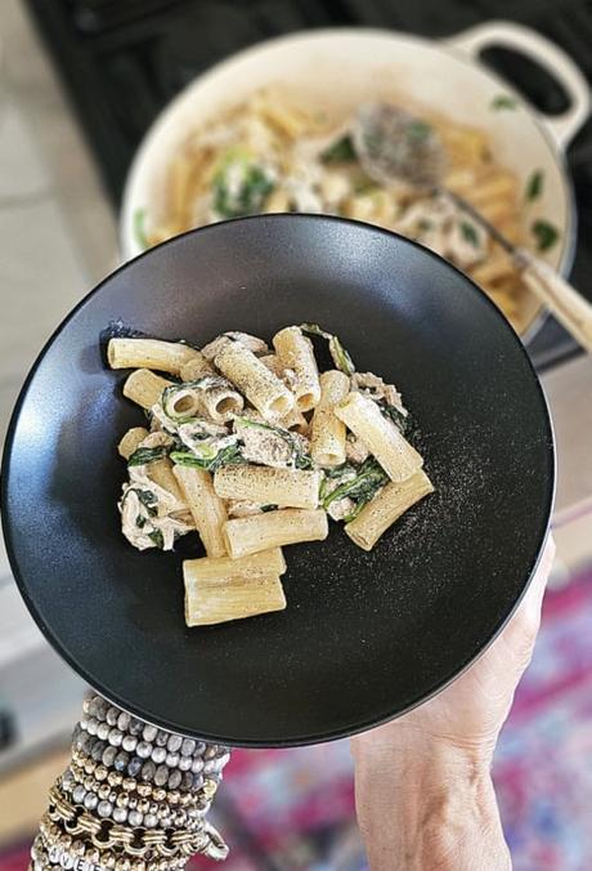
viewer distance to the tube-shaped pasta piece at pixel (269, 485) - 0.681m
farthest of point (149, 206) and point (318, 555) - point (149, 206)
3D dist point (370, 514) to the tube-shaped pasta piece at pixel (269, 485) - 0.047m
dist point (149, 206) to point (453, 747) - 0.364m
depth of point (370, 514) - 0.687m
